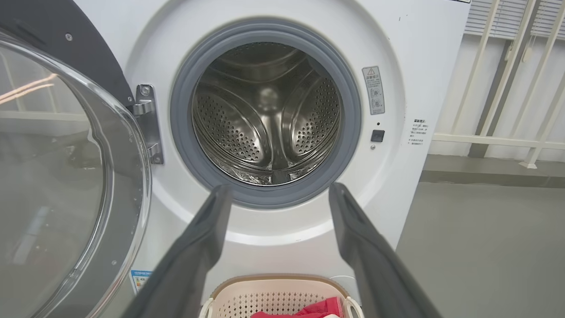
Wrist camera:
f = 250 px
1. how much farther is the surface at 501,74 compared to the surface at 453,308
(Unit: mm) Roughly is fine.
607 mm
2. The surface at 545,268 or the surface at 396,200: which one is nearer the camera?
the surface at 396,200
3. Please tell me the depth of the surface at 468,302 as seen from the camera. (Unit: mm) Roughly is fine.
702 mm
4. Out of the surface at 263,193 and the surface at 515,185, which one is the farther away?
the surface at 515,185
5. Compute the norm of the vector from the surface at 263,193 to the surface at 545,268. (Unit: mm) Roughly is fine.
1136 mm
